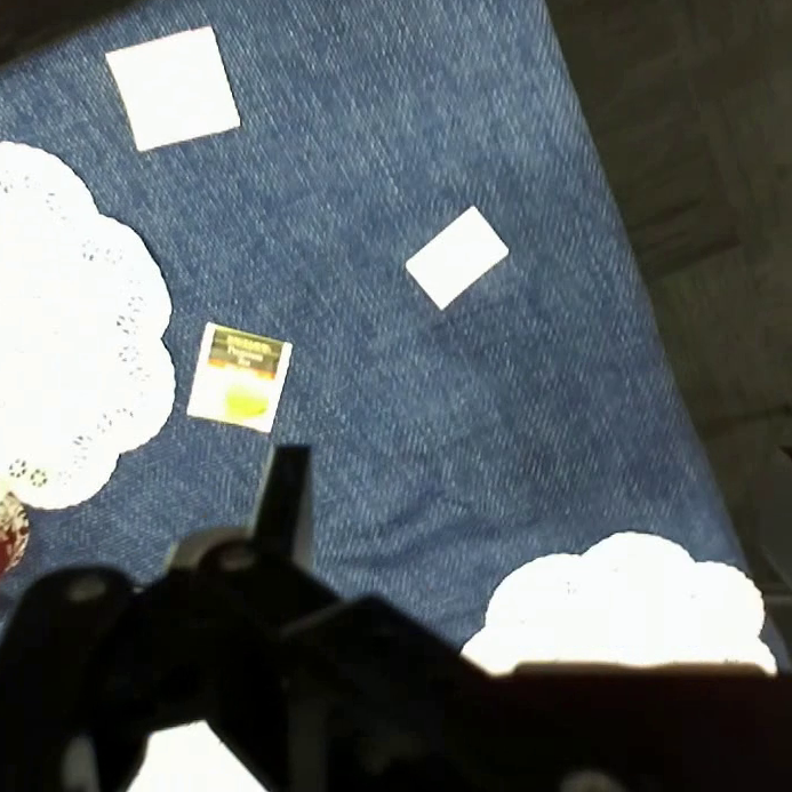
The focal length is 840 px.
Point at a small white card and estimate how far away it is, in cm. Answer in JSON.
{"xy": [170, 76], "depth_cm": 49.6}
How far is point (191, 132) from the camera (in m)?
0.506
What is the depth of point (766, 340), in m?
1.360
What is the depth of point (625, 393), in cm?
56.9
